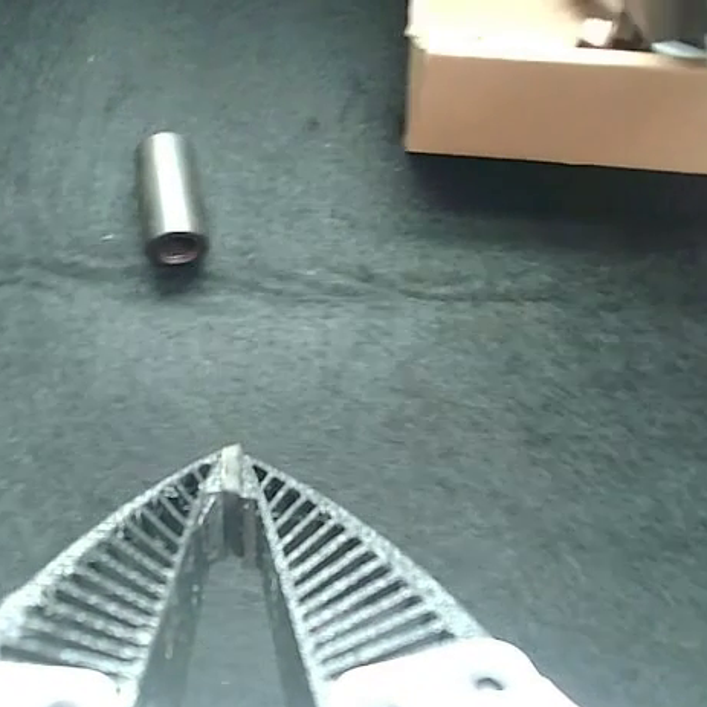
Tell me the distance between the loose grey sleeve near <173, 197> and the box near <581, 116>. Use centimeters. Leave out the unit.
11.0
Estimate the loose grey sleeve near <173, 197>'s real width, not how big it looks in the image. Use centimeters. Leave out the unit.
1.6
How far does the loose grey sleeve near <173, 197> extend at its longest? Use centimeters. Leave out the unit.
3.7
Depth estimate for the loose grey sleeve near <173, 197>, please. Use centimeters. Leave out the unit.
18.1
